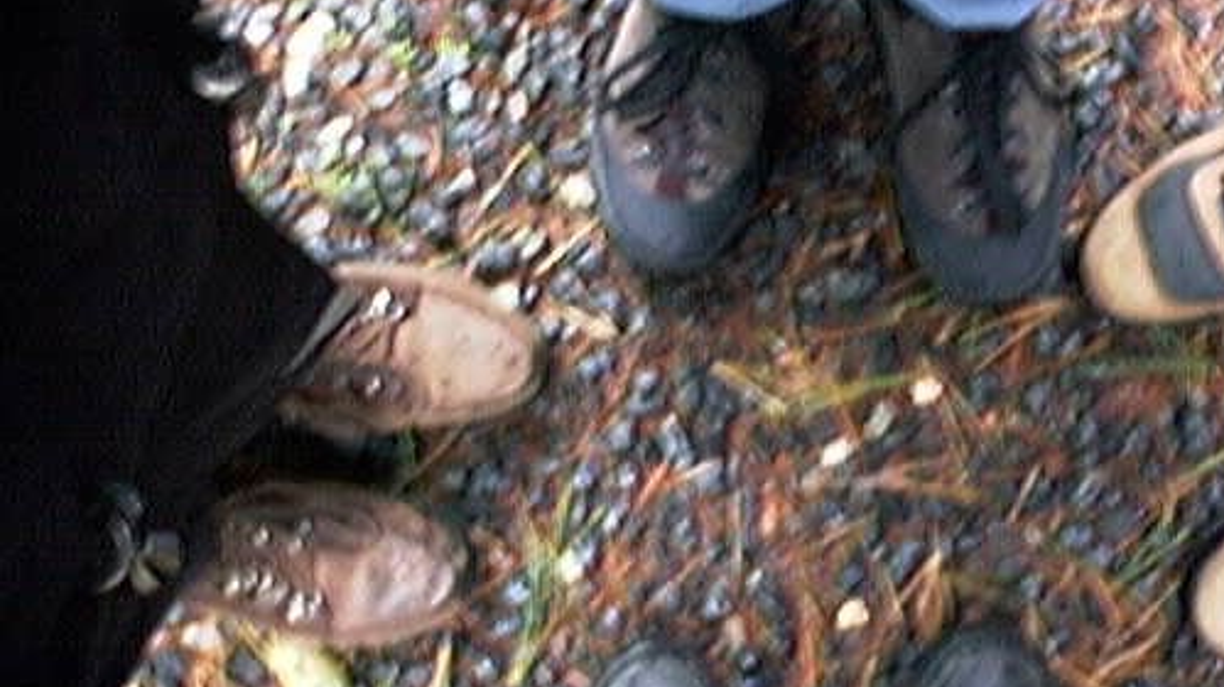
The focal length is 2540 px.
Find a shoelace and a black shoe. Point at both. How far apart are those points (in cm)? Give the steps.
Shoelace: at (989, 116), depth ~ 157.2 cm
Black shoe: at (977, 153), depth ~ 157.5 cm
Offset across the image ~ 2.4 cm
Depth offset = 157.5 - 157.2 = 0.3 cm
Distance = sqrt(offset across the image**2 + depth offset**2) = sqrt(2.4**2 + 0.3**2) = 2.4 cm
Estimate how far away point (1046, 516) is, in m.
1.625
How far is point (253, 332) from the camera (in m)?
1.274
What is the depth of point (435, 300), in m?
1.571
